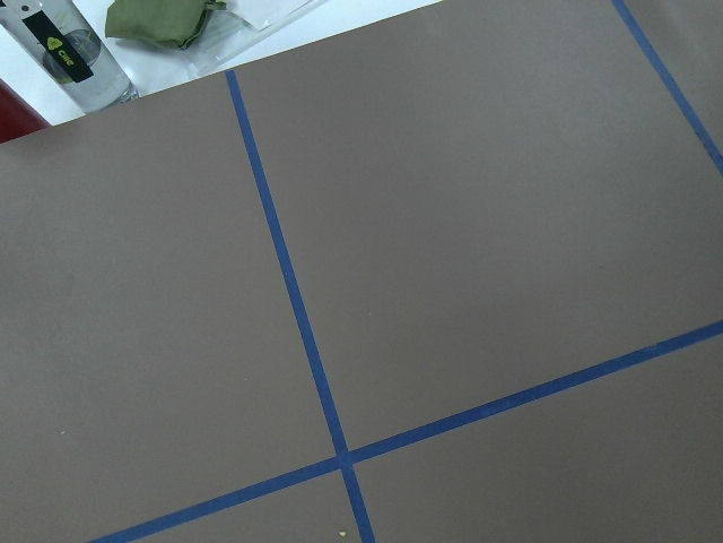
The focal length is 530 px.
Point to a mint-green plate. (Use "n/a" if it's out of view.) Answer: n/a
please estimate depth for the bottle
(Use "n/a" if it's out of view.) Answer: It's roughly 517 millimetres from the lens.
